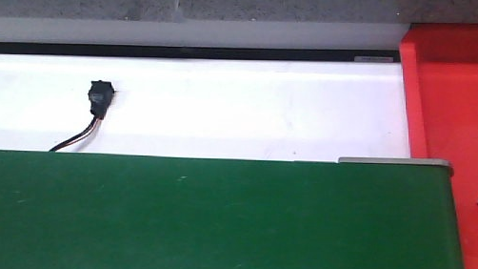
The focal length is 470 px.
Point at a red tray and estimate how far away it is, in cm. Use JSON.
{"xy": [474, 78], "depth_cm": 44.9}
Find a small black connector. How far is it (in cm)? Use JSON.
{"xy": [102, 91], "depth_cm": 47.1}
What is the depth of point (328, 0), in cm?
41.3
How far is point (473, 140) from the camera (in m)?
0.411
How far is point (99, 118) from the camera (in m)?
0.464
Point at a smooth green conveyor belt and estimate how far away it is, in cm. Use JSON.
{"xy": [72, 255], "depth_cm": 31.5}
